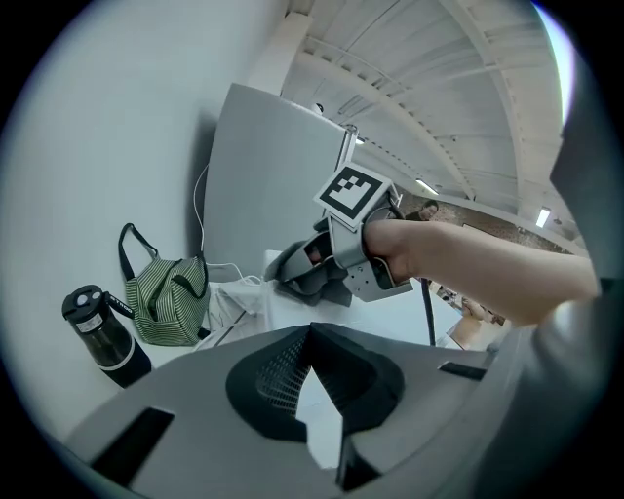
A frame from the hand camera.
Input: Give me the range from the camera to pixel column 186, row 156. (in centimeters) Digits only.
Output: 37.7
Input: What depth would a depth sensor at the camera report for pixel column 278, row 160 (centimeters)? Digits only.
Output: 49.4
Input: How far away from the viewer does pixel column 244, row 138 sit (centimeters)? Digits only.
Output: 41.7
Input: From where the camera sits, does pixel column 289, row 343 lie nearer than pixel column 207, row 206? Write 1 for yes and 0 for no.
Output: 1
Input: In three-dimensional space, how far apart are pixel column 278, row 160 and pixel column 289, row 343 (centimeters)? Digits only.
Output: 57.1
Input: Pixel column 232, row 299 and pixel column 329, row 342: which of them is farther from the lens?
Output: pixel column 232, row 299
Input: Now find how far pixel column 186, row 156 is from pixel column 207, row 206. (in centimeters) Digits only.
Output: 20.0
